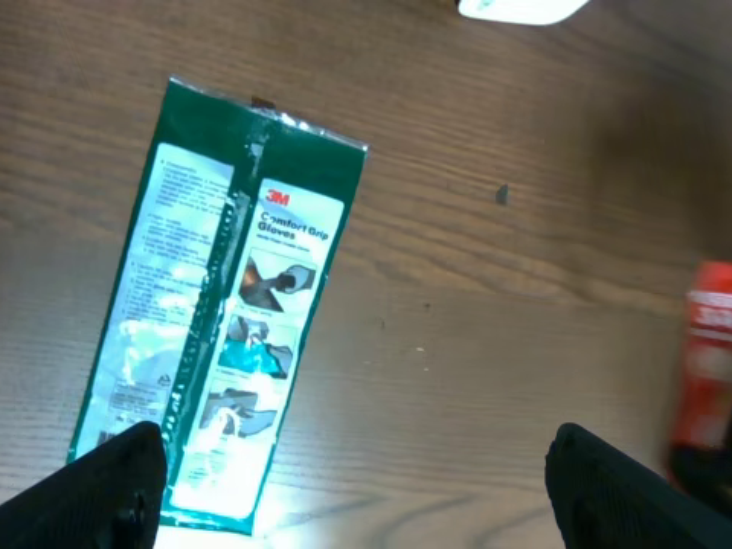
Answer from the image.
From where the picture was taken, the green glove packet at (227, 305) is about 33 centimetres away.
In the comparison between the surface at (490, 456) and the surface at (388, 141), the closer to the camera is the surface at (388, 141).
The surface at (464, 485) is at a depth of 43 centimetres.
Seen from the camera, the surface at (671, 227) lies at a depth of 45 centimetres.
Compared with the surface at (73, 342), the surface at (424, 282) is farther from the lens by 6 centimetres.
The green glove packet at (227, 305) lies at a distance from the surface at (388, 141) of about 16 centimetres.
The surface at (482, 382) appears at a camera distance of 42 centimetres.
